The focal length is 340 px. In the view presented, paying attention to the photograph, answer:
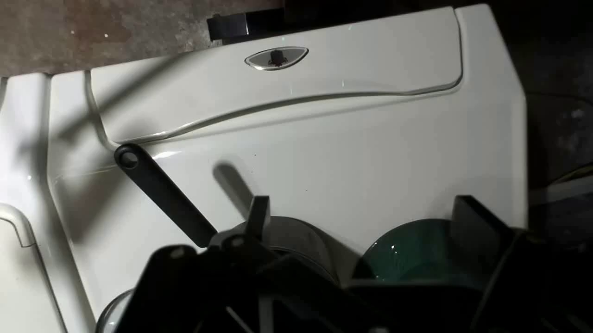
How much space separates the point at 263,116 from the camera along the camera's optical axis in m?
0.463

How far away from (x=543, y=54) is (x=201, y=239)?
85.8 centimetres

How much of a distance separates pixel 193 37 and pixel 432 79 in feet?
3.541

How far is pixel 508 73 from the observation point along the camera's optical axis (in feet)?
1.518

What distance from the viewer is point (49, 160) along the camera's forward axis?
46.9cm

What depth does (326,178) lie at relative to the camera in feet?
1.592

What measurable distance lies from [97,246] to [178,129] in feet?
0.695

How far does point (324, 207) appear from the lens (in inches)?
19.50

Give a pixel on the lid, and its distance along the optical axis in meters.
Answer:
(403,252), 0.504 meters

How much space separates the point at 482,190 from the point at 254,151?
0.336 metres

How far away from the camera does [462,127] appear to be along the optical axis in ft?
1.557

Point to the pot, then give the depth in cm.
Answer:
(297, 233), 44.2 cm

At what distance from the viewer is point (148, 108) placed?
46.7cm

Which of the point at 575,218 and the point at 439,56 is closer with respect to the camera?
the point at 439,56

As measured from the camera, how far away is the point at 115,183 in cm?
47.4

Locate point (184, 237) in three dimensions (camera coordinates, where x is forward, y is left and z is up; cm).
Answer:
(49.4, 16.5, -10.1)

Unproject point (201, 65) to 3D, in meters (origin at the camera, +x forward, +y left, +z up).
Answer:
(0.467, 0.132, 0.141)

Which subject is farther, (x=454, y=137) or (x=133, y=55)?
(x=133, y=55)
